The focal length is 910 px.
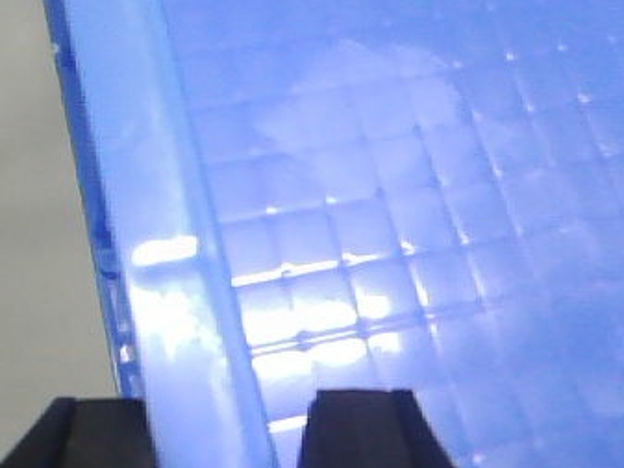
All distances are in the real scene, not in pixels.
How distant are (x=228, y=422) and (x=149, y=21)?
2.38 inches

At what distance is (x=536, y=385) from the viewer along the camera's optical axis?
0.939 feet

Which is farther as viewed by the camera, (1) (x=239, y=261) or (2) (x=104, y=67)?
(1) (x=239, y=261)

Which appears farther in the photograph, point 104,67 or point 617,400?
point 617,400

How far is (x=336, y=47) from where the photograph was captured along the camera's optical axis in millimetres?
324

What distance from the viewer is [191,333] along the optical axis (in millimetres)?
111

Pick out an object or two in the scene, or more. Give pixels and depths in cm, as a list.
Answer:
- gridded floor [515,211]: 30.5 cm

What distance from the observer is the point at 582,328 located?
29.9 centimetres

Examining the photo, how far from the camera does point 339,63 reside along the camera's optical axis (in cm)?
32.1

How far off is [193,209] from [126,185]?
0.011 meters

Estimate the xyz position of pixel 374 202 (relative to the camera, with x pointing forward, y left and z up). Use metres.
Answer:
(0.306, -0.021, 0.011)

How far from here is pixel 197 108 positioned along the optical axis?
32.5 cm

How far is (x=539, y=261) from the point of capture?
304 mm

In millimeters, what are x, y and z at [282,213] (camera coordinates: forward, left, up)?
(320, 10, 7)

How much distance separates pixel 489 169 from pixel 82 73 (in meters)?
0.192

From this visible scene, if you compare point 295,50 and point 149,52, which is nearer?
point 149,52

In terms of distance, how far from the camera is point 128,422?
0.103 metres

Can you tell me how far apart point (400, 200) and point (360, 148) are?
0.077 ft
